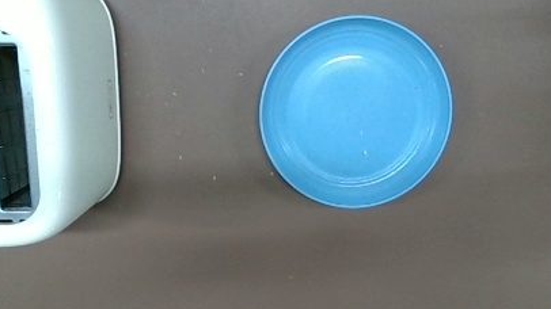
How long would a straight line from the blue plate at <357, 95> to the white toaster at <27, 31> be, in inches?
12.5
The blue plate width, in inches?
7.8
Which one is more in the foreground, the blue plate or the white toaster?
white toaster
